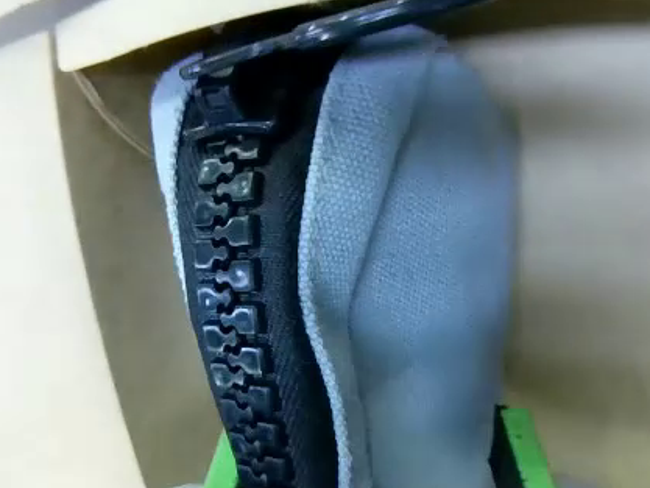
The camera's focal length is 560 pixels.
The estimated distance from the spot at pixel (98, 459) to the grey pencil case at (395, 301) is 3.8 inches.
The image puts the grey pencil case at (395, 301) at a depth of 4.6 inches.
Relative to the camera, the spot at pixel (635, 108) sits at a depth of 5.8 inches.
